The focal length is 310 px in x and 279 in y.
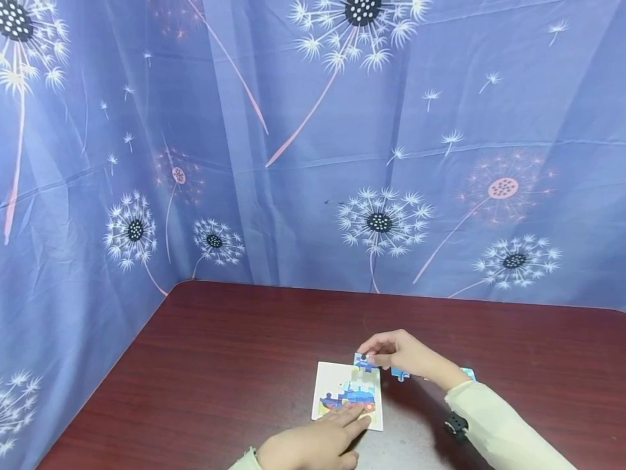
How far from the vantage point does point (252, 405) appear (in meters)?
0.515

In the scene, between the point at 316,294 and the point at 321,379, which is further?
the point at 316,294

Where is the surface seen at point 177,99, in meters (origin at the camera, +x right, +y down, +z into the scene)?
(-0.242, -0.270, 0.532)

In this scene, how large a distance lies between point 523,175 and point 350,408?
503 mm

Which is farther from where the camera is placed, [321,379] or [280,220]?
[280,220]

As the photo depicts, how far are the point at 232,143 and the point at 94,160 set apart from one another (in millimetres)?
227

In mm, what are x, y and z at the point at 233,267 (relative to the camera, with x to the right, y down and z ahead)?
(-195, 90, 749)

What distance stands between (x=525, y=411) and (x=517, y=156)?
43.6cm

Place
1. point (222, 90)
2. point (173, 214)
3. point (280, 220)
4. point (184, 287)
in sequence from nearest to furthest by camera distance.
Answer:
point (222, 90) < point (280, 220) < point (173, 214) < point (184, 287)

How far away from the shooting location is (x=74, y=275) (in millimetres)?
440

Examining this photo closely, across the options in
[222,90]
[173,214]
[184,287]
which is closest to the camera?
[222,90]

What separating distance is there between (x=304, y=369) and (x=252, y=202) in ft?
1.206

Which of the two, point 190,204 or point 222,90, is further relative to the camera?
point 190,204

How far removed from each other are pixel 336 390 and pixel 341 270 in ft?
0.899

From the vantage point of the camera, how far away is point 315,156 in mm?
546

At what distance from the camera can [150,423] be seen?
1.601 feet

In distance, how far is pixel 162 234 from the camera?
0.701m

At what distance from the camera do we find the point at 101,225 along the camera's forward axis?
492mm

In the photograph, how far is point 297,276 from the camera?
29.69 inches

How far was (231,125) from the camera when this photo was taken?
0.527 m

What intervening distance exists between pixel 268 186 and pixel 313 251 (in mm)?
195

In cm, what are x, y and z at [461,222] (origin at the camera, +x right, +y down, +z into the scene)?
(27.3, -2.6, 60.7)

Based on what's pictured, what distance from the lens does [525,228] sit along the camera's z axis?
0.596m
